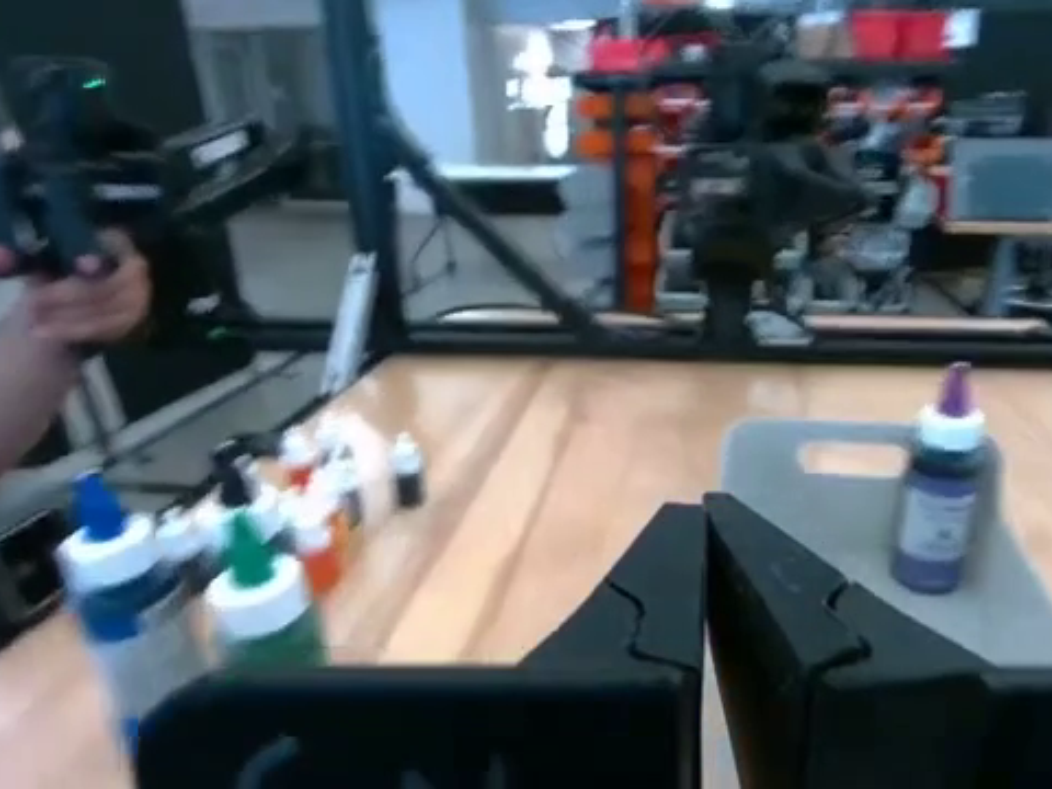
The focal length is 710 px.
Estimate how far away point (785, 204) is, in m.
0.498
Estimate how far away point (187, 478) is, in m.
2.259
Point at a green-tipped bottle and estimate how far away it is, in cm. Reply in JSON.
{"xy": [266, 616], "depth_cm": 22.8}
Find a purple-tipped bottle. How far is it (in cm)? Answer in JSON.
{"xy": [943, 474], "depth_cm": 34.4}
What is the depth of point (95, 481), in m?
0.253
